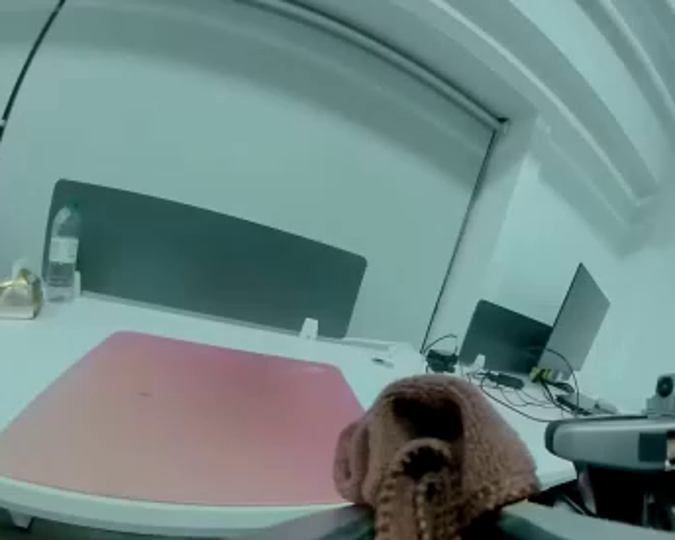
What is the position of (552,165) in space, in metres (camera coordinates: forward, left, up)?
(1.069, -0.860, 0.507)

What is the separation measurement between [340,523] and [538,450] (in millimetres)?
554

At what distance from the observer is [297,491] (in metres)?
0.24

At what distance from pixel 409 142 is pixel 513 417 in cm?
101.7

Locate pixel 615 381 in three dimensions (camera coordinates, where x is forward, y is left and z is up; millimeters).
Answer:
(1053, -1483, -529)

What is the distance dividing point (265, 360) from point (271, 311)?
208 mm

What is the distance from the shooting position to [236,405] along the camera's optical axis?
38.9cm

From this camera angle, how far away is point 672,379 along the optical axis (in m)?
0.12

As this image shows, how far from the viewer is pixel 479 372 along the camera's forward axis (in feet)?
2.94

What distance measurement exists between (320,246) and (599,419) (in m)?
0.71

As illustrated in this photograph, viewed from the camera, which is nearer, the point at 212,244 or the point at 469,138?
the point at 212,244

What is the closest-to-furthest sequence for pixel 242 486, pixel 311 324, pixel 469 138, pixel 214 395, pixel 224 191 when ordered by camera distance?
pixel 242 486 → pixel 214 395 → pixel 311 324 → pixel 224 191 → pixel 469 138

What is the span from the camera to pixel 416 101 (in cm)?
111.2

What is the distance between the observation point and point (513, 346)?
3.237 ft

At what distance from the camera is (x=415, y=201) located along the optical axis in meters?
1.14

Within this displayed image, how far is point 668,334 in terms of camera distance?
2.890 feet

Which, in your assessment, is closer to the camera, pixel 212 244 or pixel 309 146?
pixel 212 244

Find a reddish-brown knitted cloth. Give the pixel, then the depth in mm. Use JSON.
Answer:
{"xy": [432, 458], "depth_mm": 74}
